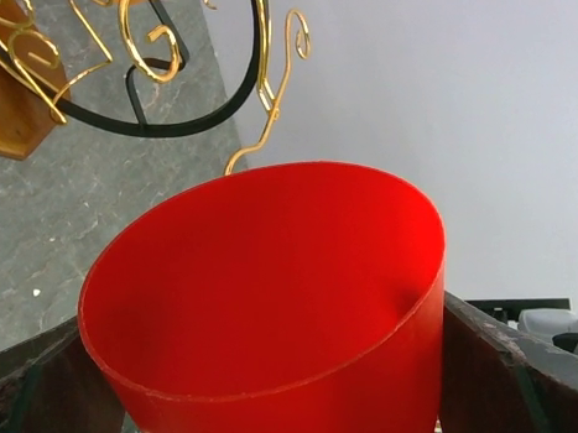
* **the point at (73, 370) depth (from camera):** 9.9 centimeters
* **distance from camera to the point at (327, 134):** 82.6 centimeters
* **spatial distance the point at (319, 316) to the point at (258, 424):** 7.9 centimeters
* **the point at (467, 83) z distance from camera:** 71.6 centimeters
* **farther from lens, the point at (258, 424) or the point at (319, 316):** The point at (319, 316)
